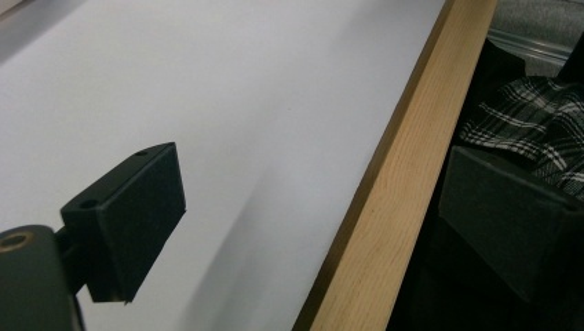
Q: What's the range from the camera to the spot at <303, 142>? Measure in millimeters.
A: 149 millimeters
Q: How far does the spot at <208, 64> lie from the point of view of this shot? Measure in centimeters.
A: 17.8 centimeters
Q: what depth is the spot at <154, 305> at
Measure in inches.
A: 4.5 inches
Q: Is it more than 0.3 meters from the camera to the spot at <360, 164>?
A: no
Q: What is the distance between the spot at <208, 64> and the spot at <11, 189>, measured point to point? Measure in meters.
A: 0.116 meters
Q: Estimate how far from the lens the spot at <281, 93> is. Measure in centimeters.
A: 16.5 centimeters
